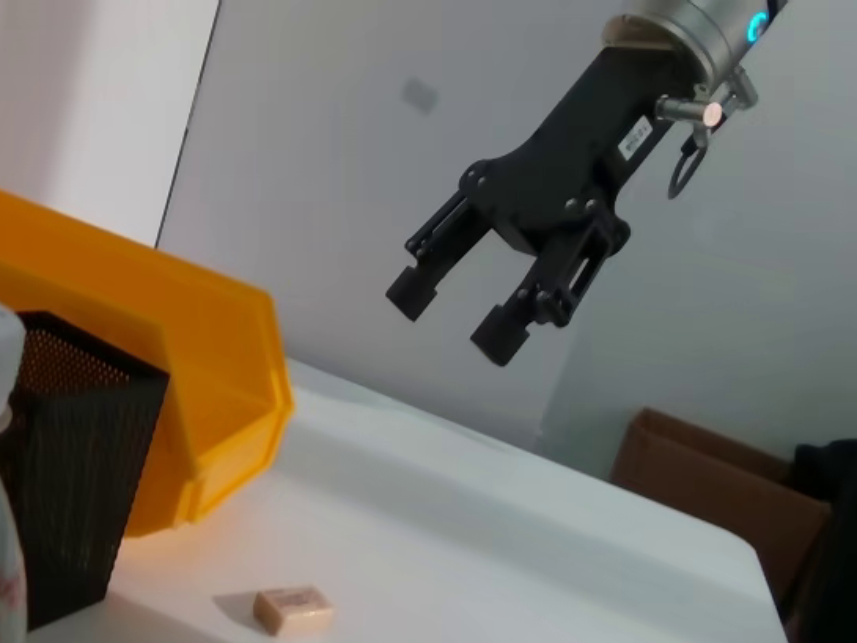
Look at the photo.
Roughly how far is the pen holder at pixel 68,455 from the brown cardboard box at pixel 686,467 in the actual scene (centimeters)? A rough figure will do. About 232 centimeters.
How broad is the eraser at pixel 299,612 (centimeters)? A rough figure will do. Just about 2 centimeters.
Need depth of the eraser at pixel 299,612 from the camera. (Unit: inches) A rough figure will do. 17 inches, roughly.
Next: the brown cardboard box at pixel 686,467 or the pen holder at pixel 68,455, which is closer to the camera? The pen holder, by the look of it.
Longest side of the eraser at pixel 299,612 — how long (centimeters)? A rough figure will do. About 4 centimeters.
